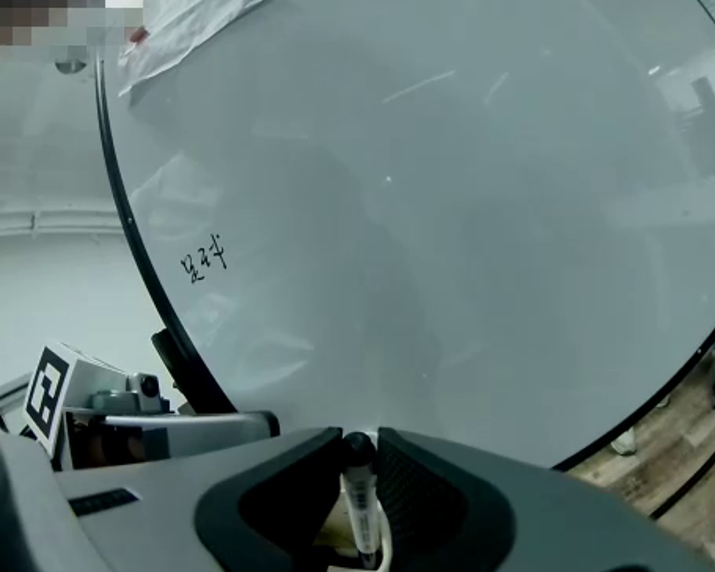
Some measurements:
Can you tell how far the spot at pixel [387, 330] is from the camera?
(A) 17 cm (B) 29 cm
(A) 17 cm

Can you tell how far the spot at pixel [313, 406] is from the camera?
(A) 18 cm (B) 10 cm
(A) 18 cm

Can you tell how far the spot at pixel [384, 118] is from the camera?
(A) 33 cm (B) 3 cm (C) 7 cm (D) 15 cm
(D) 15 cm

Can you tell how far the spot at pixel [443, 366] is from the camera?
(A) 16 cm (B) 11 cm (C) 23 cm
(A) 16 cm

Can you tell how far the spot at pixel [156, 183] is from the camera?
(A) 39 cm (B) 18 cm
(B) 18 cm

